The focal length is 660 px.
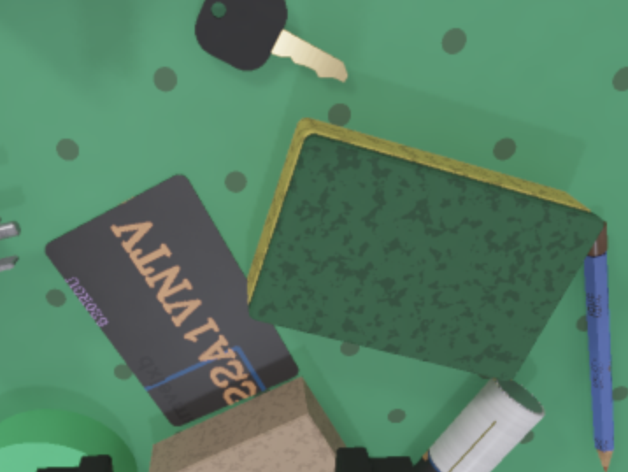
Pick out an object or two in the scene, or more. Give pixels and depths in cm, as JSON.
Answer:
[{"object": "card", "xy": [172, 302], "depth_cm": 21.9}, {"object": "pencil", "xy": [600, 346], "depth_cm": 23.8}, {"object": "sponge", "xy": [414, 251], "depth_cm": 19.4}, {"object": "key", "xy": [255, 27], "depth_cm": 18.6}, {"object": "battery", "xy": [476, 444], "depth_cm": 23.4}]

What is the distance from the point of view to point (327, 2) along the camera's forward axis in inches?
7.48

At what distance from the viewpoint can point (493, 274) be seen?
0.657 ft

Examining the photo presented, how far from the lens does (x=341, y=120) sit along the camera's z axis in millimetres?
203

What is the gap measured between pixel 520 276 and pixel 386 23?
8.2 centimetres

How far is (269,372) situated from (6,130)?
0.392 ft

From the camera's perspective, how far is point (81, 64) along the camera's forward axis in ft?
0.614

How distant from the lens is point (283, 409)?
225mm

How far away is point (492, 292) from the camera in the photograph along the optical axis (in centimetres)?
20.3

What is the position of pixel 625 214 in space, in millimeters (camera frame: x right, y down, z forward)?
(99, -6, 226)

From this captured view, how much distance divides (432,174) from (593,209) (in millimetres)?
69

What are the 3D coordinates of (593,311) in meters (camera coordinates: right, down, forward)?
(0.093, 0.026, 0.233)

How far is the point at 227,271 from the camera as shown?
0.712ft

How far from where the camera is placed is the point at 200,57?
0.626 feet
